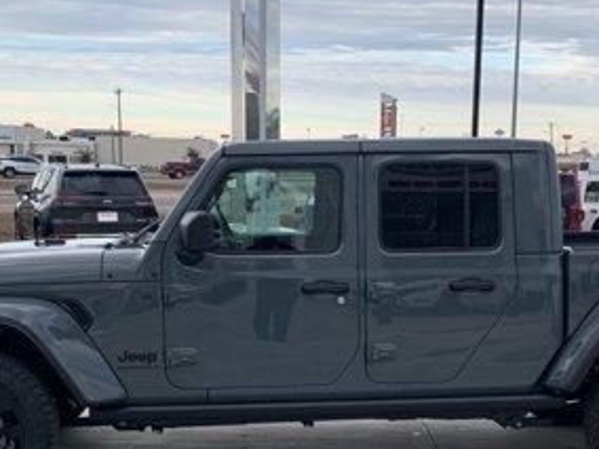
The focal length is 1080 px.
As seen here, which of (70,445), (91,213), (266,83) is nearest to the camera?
(70,445)

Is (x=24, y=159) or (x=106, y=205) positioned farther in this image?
(x=24, y=159)

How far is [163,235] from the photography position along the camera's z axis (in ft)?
17.2

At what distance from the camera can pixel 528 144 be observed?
5.43 meters

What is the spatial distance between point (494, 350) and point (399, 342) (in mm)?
484

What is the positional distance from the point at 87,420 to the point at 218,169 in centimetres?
140

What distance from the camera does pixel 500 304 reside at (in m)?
5.29

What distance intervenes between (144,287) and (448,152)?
5.36 ft

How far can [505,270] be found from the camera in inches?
208

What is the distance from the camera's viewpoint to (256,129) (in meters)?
11.8

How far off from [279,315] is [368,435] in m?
1.85

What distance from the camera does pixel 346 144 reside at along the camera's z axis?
5375 millimetres

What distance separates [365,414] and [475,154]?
1407 mm

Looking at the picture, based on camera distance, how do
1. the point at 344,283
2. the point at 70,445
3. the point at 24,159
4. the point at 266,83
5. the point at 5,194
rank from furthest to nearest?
the point at 24,159
the point at 5,194
the point at 266,83
the point at 70,445
the point at 344,283

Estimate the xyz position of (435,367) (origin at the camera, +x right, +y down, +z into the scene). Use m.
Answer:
(0.68, 0.71, 5.31)

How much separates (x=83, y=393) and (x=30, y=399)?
10.0 inches

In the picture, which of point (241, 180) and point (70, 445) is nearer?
point (241, 180)

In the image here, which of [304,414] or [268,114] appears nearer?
[304,414]

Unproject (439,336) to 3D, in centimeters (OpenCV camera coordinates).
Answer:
(69, 55, 529)

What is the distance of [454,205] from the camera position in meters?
5.37

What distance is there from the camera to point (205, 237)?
515cm

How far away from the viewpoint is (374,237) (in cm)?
529

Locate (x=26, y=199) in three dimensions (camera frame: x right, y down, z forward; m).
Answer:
(-4.52, -0.40, 18.41)
